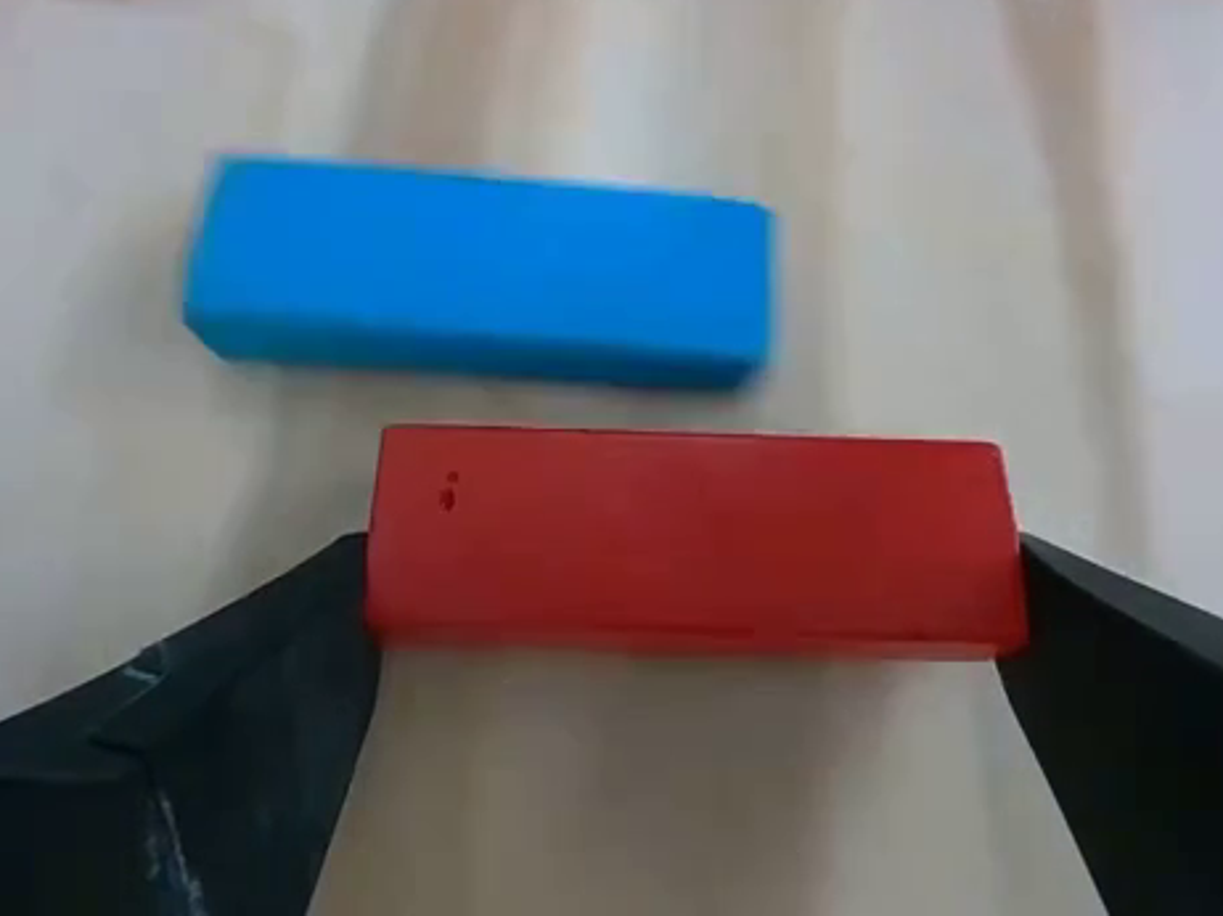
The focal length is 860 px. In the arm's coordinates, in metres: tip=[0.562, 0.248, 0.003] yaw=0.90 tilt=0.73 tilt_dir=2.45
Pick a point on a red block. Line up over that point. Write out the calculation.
Red block: at (694, 538)
Spot straight below the gripper: (706, 578)
Error right in the picture: about -0.003 m
Error up in the picture: about 0.002 m
Picture right, in the arm's axes = (cos(yaw), sin(yaw)) = (cos(0.90), sin(0.90)) = (0.622, 0.783)
Picture up, in the arm's axes = (-sin(yaw), cos(yaw)) = (-0.783, 0.622)
Move = error right * picture right + error up * picture up = -0.003 * (0.622, 0.783) + 0.002 * (-0.783, 0.622) = (-0.003, -0.001) m
Target = tip + move = (0.562, 0.248) + (-0.003, -0.001) = (0.559, 0.247) m
Distance to move = sqrt((-0.003)^2 + (-0.001)^2) = 0.003 m
Lined up before moving (within 0.02 m)? 0.003 < 0.02, so yes
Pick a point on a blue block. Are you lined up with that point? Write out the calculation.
Blue block: at (483, 271)
Spot straight below the gripper: (706, 578)
Error right in the picture: about -0.029 m
Error up in the picture: about 0.037 m
Picture right, in the arm's axes = (cos(yaw), sin(yaw)) = (cos(0.90), sin(0.90)) = (0.622, 0.783)
Picture up, in the arm's axes = (-sin(yaw), cos(yaw)) = (-0.783, 0.622)
Move = error right * picture right + error up * picture up = -0.029 * (0.622, 0.783) + 0.037 * (-0.783, 0.622) = (-0.047, 0.000) m
Target = tip + move = (0.562, 0.248) + (-0.047, 0.000) = (0.515, 0.248) m
Distance to move = sqrt((-0.047)^2 + 0.000^2) = 0.047 m
Lined up (within 0.02 m)? 0.047 >= 0.02, so no
